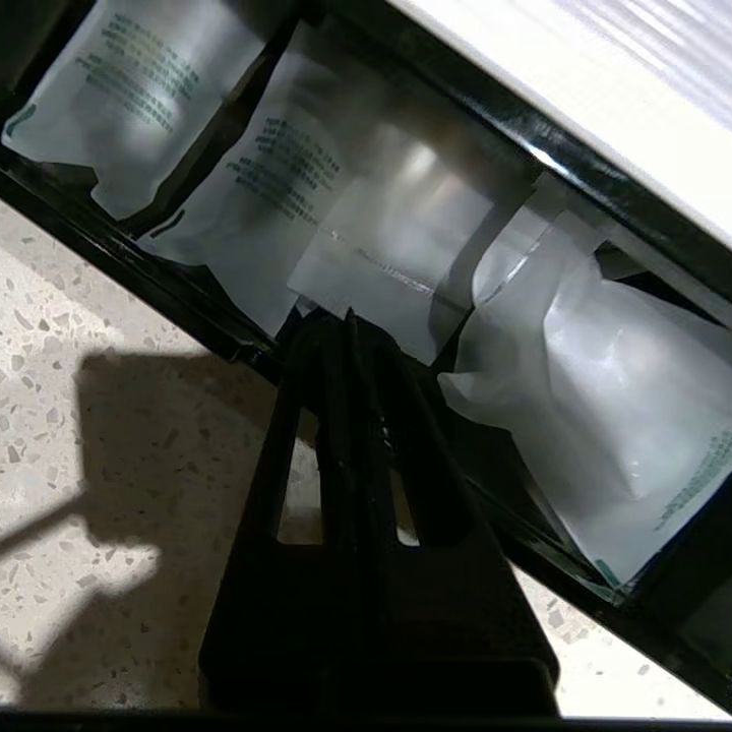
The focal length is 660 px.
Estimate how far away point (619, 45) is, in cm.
11.4
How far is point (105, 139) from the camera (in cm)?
16.1
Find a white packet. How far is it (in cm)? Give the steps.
Position in the image: (636, 400)
Edge pixels: (477, 273), (715, 491)
Size in the image = √((715 - 477)² + (491 - 273)²) = 323 px
Real size ≈ 7.5 cm
Distance from the camera = focal length × real size / size in the image = 660 × 7.5 / 323 = 15.3 cm
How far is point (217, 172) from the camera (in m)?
0.157
